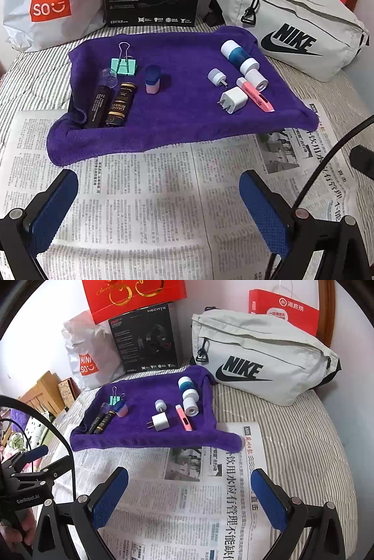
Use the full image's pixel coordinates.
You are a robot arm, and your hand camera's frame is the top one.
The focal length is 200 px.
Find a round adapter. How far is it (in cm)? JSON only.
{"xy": [216, 77], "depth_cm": 29.8}
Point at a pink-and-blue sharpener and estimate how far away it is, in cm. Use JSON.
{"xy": [152, 81], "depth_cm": 27.3}
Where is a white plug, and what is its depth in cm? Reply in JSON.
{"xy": [233, 100], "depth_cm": 26.1}
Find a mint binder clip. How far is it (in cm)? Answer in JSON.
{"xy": [124, 64], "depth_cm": 31.7}
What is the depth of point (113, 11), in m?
0.403
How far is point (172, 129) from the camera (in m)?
0.226
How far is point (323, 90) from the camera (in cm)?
33.6
